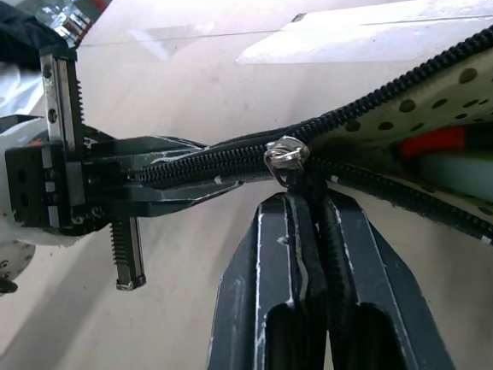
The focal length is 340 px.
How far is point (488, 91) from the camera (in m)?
0.081
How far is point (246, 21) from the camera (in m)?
0.326
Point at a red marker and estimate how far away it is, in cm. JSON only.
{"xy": [432, 143], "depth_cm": 11.0}
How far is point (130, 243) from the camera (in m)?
0.165
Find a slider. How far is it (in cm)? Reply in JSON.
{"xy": [285, 155], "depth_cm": 8.4}
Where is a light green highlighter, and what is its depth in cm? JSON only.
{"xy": [486, 174], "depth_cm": 10.4}
